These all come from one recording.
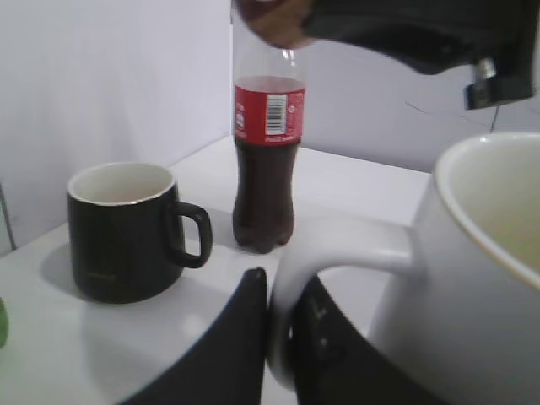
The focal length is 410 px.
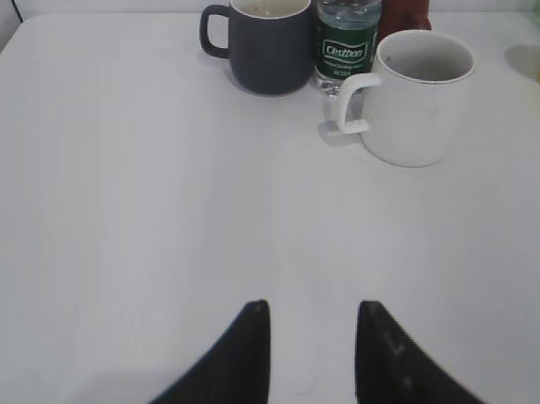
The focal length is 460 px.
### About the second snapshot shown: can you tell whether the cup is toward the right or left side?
Right.

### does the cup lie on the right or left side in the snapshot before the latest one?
Left.

